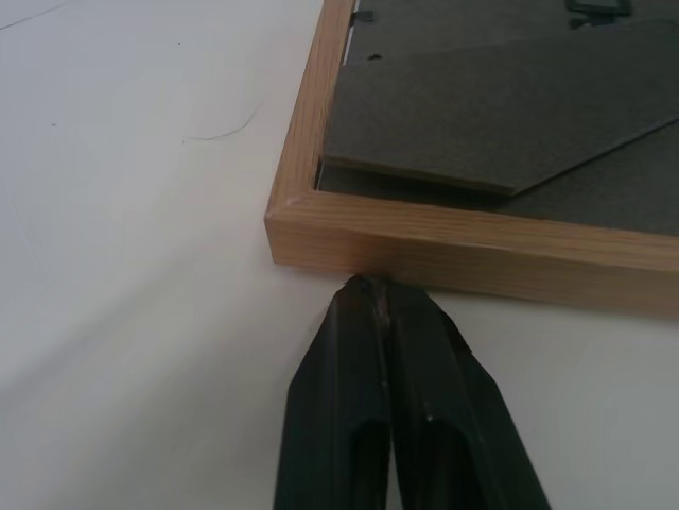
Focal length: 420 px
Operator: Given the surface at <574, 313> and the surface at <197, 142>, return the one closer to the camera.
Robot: the surface at <574, 313>
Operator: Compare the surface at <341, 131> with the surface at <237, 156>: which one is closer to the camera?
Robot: Pretty sure it's the surface at <341, 131>.
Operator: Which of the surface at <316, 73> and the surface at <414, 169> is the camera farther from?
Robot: I think the surface at <316, 73>.
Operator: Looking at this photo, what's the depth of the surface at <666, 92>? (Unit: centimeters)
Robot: I'd say 10.2 cm.
